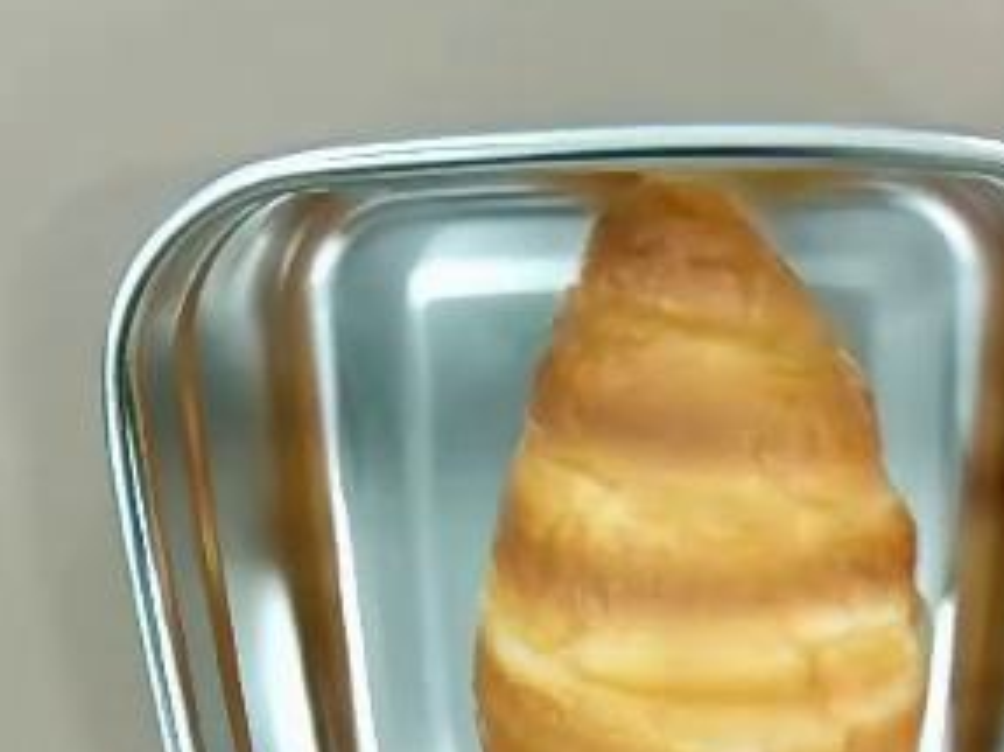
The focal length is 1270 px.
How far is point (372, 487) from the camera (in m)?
0.205
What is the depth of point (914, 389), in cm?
19.1
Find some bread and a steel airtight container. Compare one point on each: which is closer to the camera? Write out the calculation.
Bread: pixel (697, 631), depth ≈ 16.3 cm
Steel airtight container: pixel (250, 666), depth ≈ 18.3 cm
Compare the depths: 16.3 < 18.3
Closer to the camera: bread
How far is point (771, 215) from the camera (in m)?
0.182
